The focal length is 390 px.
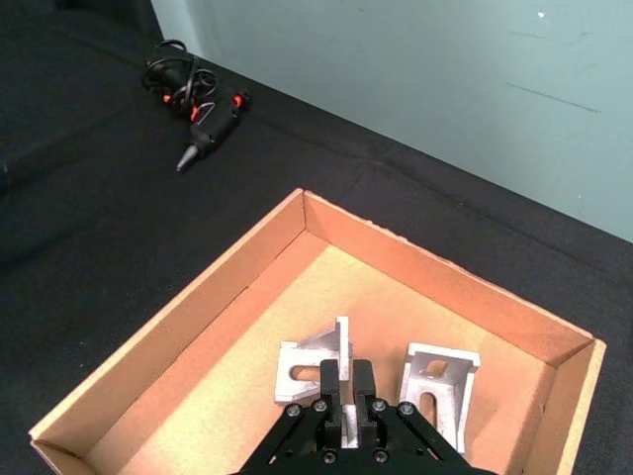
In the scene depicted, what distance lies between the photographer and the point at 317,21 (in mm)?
676

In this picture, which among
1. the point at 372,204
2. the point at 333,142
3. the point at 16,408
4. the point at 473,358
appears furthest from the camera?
the point at 333,142

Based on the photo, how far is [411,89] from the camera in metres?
0.637

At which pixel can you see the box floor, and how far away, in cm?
(226, 395), 22.1 cm

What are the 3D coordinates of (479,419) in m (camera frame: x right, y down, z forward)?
(0.090, 0.099, 0.212)

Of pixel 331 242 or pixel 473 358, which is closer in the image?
pixel 473 358

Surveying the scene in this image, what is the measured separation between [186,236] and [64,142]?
7.35 inches

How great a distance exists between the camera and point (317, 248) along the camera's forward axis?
0.947ft

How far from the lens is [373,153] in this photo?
359 millimetres

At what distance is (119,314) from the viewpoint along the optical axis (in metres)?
0.257

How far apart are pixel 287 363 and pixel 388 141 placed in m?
0.234

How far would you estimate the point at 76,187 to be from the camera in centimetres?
33.6

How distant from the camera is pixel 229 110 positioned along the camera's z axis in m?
0.376

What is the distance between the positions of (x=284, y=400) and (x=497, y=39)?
0.525 m

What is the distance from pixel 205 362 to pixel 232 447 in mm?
52

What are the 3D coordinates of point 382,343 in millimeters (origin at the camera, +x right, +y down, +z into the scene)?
(41, 65, 240)

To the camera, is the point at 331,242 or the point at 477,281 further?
the point at 331,242

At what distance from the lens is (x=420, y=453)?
0.379 feet
